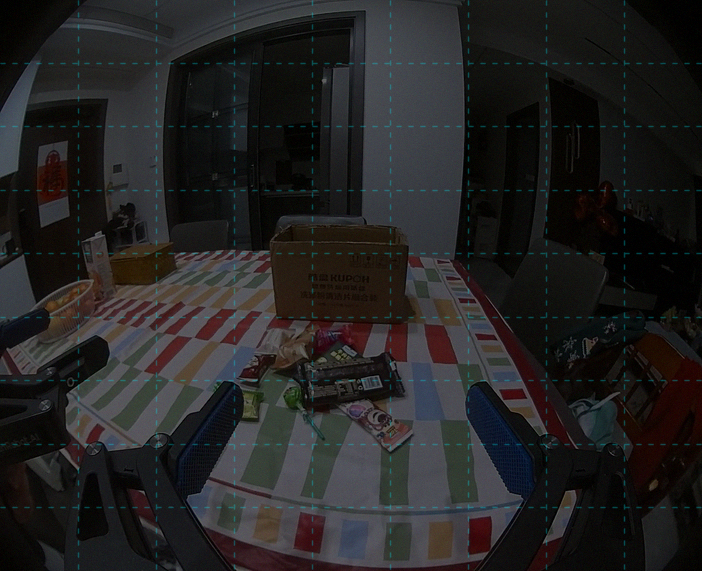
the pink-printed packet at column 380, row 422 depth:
27.7 cm.
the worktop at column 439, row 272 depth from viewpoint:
74.5 cm.
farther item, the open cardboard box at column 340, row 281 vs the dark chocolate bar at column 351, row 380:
The open cardboard box.
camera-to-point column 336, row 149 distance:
156.6 cm.
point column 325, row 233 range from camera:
55.6 cm.
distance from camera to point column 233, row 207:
176.3 cm.
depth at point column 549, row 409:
28.0 cm.
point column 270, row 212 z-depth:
357.1 cm.
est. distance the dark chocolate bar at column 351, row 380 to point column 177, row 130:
233.0 cm.
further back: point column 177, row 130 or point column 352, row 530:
Point column 177, row 130.
